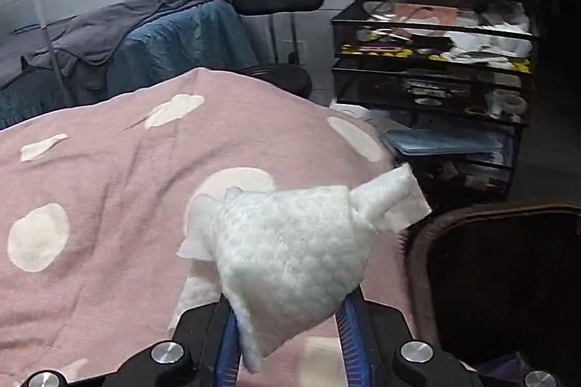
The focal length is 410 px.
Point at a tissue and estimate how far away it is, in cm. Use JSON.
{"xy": [288, 256], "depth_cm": 9.4}
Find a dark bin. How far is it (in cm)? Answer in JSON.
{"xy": [549, 284], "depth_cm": 35.7}
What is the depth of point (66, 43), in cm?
91.9
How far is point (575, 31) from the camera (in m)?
2.617
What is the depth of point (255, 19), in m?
1.334
